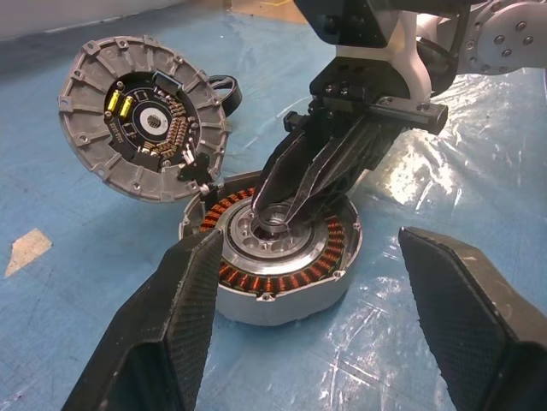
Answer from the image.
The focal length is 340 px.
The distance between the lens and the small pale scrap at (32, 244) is 20.6 centimeters.
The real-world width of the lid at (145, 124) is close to 8.8 centimeters.
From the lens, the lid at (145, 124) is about 18.1 centimeters away.
